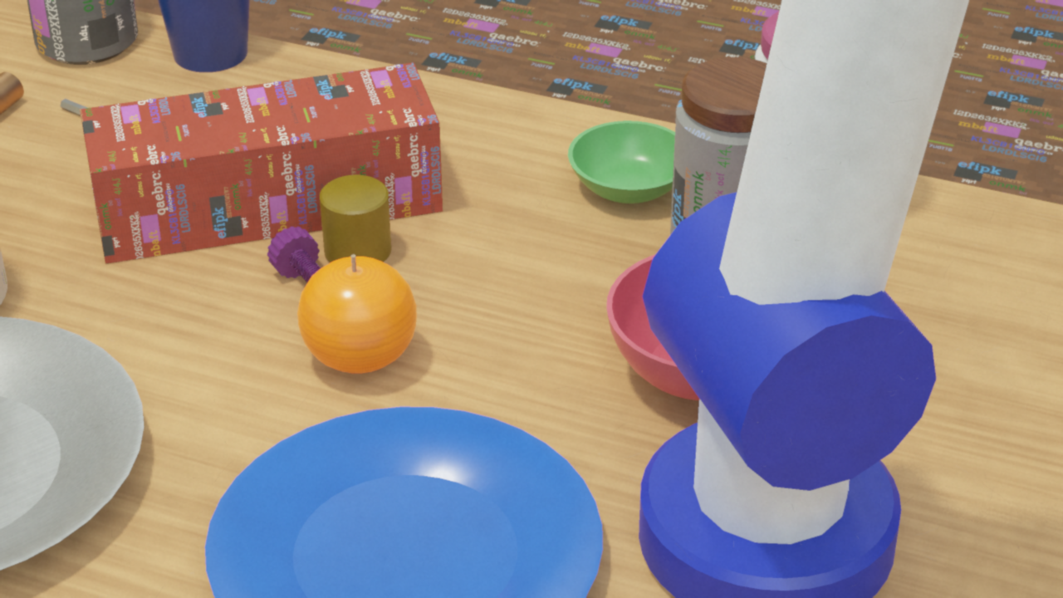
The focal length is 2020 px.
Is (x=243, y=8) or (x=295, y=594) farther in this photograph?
(x=243, y=8)

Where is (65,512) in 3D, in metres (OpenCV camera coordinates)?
(-0.234, 0.107, 1.012)

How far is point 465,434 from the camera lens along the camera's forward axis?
1062mm

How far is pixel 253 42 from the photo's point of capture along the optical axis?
4.621 ft

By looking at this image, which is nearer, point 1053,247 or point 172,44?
point 1053,247

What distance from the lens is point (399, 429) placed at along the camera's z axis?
1065 millimetres

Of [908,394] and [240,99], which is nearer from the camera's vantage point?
[908,394]

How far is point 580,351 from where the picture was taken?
1136 millimetres

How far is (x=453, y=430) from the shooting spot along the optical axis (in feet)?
3.492

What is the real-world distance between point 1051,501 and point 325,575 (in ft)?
1.227

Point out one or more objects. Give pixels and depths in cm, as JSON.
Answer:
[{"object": "box", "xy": [257, 159], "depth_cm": 118.6}, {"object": "bolt", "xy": [294, 253], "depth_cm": 117.9}]

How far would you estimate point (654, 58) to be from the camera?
10.532 ft

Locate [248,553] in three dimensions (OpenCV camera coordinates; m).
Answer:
(-0.139, 0.125, 0.994)

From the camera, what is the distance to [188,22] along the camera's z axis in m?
1.348

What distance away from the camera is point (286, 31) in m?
3.279

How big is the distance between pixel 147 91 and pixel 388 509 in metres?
0.451

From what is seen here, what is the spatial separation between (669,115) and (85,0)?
180.3 cm

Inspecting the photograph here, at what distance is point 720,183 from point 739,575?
270 mm
